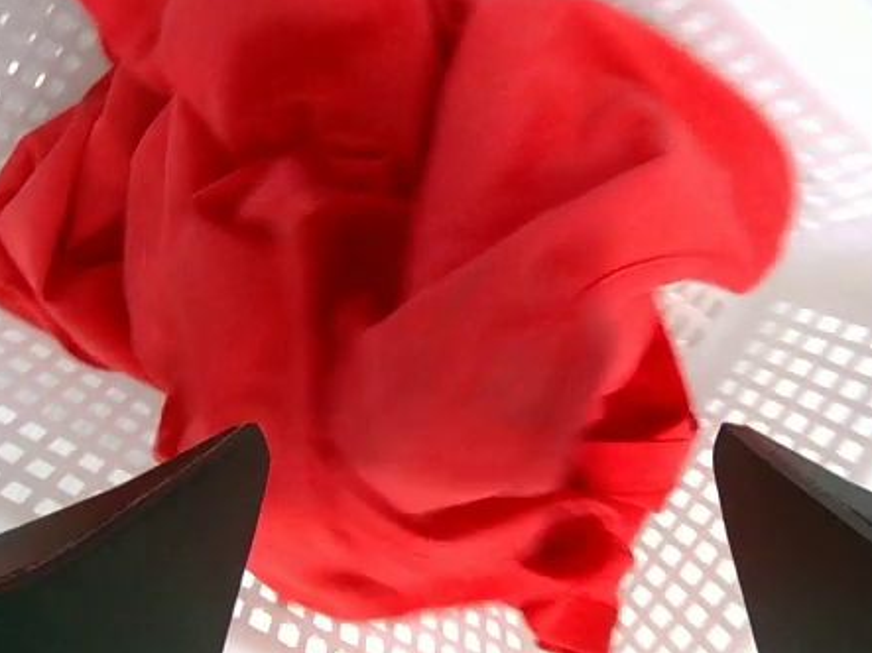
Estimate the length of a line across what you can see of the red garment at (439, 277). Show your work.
Real span ≈ 25.2 cm
Edge pixels: (59, 118), (680, 379)
Span in pixels = sqrt((680 - 59)^2 + (379 - 118)^2) = 674 px
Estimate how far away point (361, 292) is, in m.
0.223
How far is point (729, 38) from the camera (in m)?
0.239
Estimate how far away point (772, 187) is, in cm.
26.4
